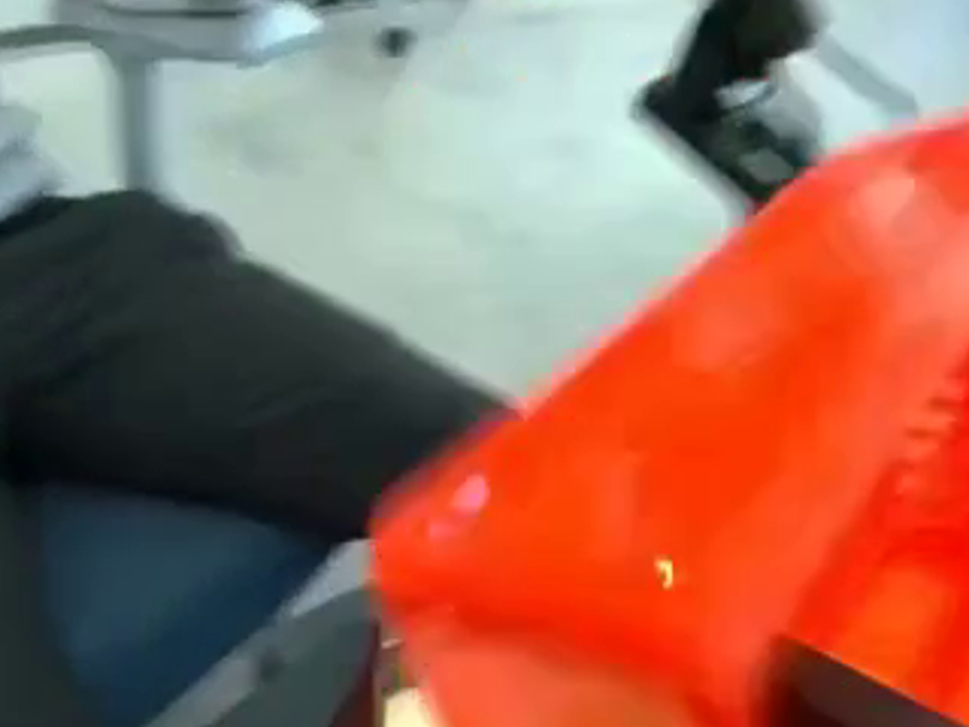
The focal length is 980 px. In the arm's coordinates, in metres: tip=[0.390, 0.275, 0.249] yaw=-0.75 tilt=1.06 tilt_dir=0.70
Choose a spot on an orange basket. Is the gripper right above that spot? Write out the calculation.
Orange basket: at (797, 468)
Going straight down, the gripper lands at: (572, 654)
Gap right in the image ~ 0.018 m
Gap up in the image ~ 0.010 m
Image right, in the arm's axes = (cos(yaw), sin(yaw)) = (cos(-0.75), sin(-0.75)) = (0.732, -0.682)
Image up, in the arm's axes = (-sin(yaw), cos(yaw)) = (0.682, 0.732)
Move = gap right * image right + gap up * image up = 0.018 * (0.732, -0.682) + 0.010 * (0.682, 0.732) = (0.020, -0.005) m
Target = tip + move = (0.390, 0.275) + (0.020, -0.005) = (0.410, 0.270) m
Length of the move = sqrt(0.020**2 + (-0.005)**2) = 0.021 m
Lined up (within 0.02 m)? 0.021 >= 0.02, so no
